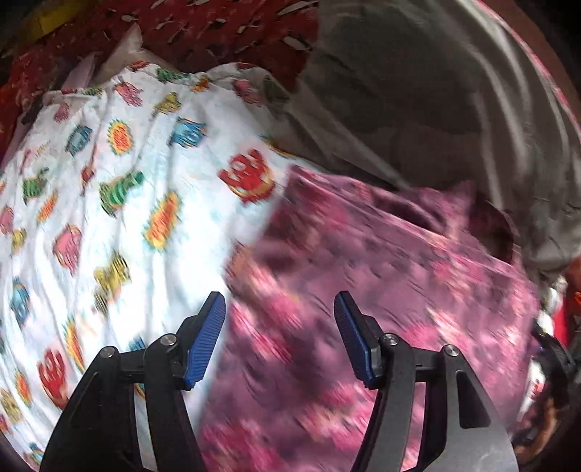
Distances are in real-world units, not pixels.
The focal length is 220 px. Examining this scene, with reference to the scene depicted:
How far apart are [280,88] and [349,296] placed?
25.4cm

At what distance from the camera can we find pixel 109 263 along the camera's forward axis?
125 millimetres

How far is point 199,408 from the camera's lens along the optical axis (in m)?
0.101

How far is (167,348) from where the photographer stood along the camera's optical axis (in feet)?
0.222

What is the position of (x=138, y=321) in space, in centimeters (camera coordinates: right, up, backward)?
(-9.3, -5.3, -11.6)

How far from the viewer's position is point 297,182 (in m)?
0.165

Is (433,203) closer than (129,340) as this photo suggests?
No

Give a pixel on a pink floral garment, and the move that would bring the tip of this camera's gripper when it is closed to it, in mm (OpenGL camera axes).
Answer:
[381,275], offset (69, 9, -13)

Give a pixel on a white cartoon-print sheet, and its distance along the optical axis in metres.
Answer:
(120, 203), 0.148 metres

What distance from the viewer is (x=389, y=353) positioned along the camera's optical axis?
66mm

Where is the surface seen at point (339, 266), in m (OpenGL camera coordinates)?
(0.038, -0.018, -0.145)

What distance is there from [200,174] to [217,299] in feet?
0.364

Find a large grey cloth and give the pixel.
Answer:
(417, 101)

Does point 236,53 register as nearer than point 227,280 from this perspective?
No

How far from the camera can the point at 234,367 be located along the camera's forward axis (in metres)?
0.117

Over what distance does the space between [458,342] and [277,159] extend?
0.736 feet

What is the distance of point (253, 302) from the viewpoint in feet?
0.440

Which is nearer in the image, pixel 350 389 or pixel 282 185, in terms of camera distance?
pixel 350 389

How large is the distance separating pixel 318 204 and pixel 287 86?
187mm

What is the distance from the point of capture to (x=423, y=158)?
0.166 metres
